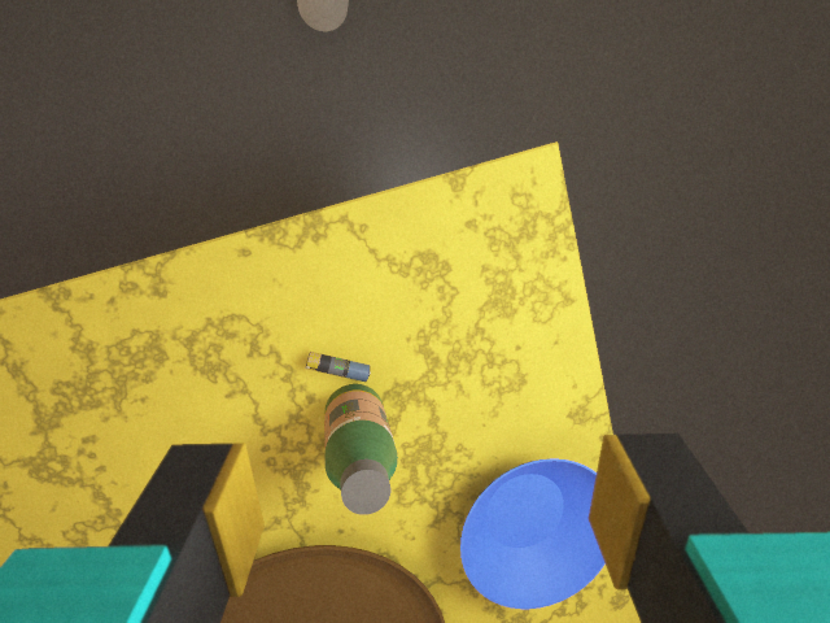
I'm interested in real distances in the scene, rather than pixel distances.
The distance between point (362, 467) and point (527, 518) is 23.6 centimeters.
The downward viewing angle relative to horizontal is 74 deg.
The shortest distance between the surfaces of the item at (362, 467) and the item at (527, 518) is 9.3 centimeters.
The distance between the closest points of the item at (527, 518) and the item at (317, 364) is 13.2 centimeters.
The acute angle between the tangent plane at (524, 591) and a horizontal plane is 51 deg.
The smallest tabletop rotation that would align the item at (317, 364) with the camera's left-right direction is 17 deg.
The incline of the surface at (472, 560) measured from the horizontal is 52 deg.
